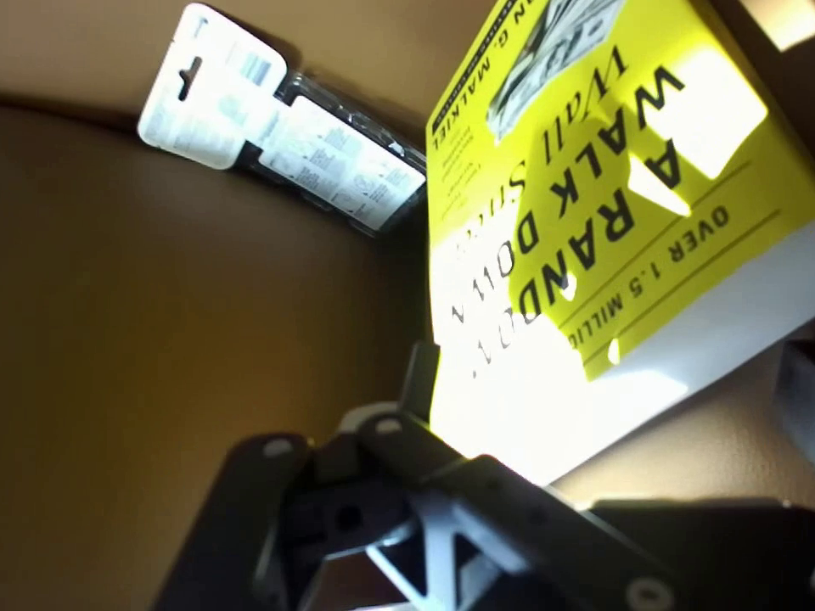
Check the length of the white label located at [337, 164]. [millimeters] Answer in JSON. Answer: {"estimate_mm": 94}
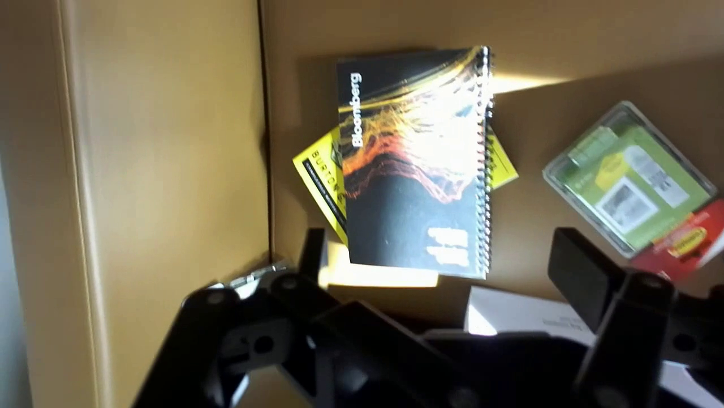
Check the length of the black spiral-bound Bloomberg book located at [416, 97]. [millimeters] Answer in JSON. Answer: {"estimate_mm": 221}
